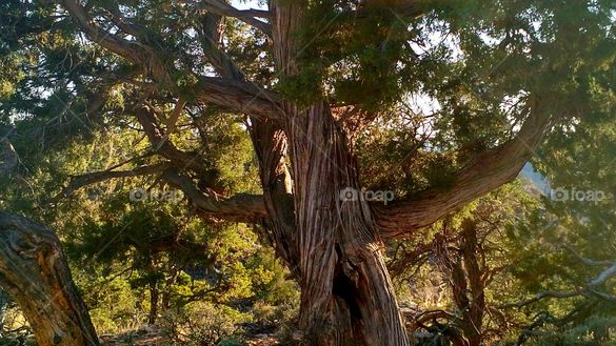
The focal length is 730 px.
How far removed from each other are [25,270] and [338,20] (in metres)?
3.90

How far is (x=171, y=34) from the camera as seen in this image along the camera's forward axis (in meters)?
9.17

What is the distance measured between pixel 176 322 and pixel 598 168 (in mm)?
7744

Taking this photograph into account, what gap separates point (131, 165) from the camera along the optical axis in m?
12.4

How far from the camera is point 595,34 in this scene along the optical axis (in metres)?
7.42

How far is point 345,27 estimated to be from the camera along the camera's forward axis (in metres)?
7.71

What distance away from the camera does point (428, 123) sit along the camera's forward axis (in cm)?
976

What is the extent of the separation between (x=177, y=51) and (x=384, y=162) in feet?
9.91

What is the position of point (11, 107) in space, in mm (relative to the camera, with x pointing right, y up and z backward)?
(-3481, 769, -8782)

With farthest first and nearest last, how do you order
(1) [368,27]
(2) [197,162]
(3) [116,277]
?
(3) [116,277] > (2) [197,162] > (1) [368,27]

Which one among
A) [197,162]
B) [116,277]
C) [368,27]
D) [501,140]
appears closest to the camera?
[368,27]

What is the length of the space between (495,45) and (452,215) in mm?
4603

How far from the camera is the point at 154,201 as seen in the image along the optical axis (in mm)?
12472

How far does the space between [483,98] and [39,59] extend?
5.45 m

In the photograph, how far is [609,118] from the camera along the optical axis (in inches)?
320

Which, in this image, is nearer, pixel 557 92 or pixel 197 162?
pixel 557 92

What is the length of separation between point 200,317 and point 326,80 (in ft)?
24.5

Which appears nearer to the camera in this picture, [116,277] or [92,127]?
[92,127]

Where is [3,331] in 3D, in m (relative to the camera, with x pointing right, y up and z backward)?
(-6.35, -3.32, -15.69)

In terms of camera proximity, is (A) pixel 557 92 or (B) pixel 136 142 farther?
(B) pixel 136 142

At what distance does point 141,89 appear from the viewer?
368 inches

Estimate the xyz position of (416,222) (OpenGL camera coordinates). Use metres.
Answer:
(1.33, -0.61, -8.90)

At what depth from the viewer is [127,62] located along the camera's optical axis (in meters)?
9.73
